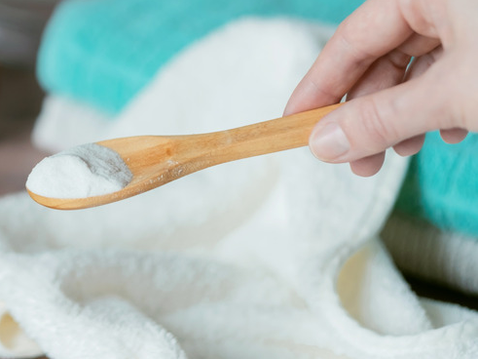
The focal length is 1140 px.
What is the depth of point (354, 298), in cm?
48.5
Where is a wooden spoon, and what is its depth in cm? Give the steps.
Position in the image: (194, 153)
Endpoints: (33, 197), (340, 103)
Size in the image = sqrt((340 - 33)**2 + (197 - 103)**2) = 321 px
True size ~ 11.7 cm
Distance from the camera = focal length * true size / size in the image = 1140 * 11.7 / 321 = 41.6 cm
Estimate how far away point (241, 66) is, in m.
0.56
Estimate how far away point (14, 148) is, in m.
0.69
